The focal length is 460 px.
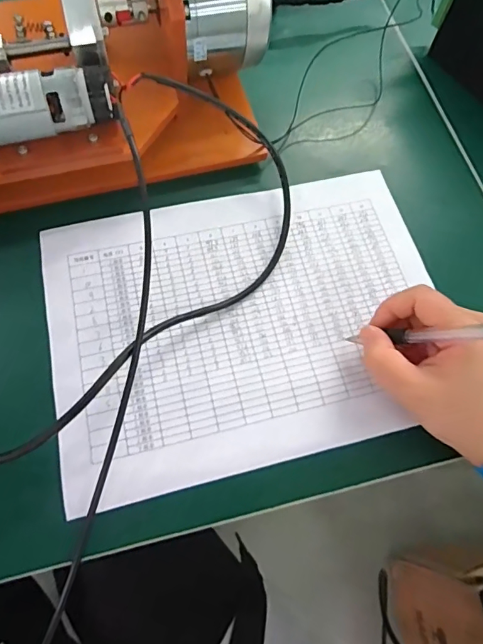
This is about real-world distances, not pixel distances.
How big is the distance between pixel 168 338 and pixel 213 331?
0.03 m

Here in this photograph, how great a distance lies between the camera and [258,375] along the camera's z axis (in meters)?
0.34

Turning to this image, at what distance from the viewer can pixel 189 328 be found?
1.142 ft

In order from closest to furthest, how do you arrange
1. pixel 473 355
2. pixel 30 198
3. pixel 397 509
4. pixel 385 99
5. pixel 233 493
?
pixel 473 355, pixel 233 493, pixel 30 198, pixel 385 99, pixel 397 509

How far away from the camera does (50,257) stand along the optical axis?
0.36 m

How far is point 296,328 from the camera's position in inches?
14.04

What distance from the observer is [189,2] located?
0.30 metres

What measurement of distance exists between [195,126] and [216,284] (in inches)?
5.50

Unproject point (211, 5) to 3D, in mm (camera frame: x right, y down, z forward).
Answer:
(-21, -224, 304)

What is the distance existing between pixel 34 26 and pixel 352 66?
306mm

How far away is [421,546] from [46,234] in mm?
1070

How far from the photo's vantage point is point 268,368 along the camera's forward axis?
1.127 feet

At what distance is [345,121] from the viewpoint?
0.43 meters

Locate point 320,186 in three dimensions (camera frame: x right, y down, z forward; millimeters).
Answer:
(69, -119, 396)

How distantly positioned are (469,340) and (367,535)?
1.03m

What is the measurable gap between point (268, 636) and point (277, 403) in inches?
10.58

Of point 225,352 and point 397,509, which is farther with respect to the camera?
point 397,509

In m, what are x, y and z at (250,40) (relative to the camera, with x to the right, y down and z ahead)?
(0.007, -0.214, 0.330)

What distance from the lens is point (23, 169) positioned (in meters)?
0.32

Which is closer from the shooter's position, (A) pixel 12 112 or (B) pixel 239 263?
(A) pixel 12 112

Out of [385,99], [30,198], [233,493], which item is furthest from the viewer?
[385,99]

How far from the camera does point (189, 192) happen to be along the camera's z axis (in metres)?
0.38

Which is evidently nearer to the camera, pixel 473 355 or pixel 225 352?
pixel 473 355
